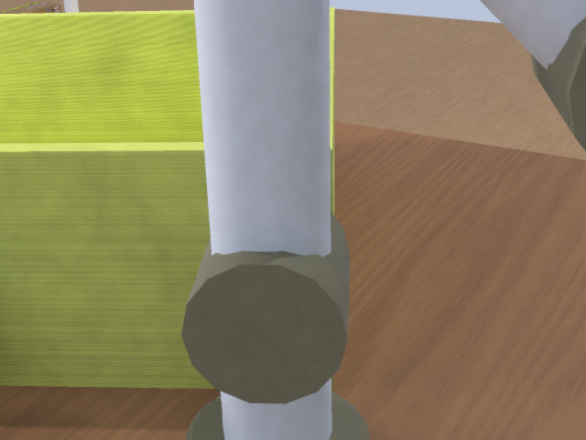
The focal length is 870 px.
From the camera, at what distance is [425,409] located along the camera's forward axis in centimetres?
56.1

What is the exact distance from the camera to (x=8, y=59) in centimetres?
89.2

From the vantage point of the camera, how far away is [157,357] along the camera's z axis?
575mm

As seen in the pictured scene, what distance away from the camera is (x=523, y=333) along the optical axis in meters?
0.639

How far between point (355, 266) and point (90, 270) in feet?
0.855

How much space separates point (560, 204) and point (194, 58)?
15.25 inches

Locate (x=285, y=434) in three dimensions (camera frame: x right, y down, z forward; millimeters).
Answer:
(-4, 111, 453)

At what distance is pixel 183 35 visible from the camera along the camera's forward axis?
874 mm

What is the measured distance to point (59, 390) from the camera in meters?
0.586

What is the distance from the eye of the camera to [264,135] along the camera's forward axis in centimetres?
38.4

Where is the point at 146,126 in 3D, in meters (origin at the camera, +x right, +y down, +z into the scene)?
(-0.154, -0.099, 0.916)

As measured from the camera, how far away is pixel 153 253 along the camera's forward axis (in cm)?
54.2

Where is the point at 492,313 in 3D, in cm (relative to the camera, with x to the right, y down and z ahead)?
(15.0, 7.0, 66.5)

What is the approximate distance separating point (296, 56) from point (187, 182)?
168 mm

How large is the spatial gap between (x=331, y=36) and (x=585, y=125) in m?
0.464

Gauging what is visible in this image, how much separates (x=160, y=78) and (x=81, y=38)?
0.089 meters

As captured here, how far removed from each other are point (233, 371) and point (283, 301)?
0.047m

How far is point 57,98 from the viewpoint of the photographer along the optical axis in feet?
2.979
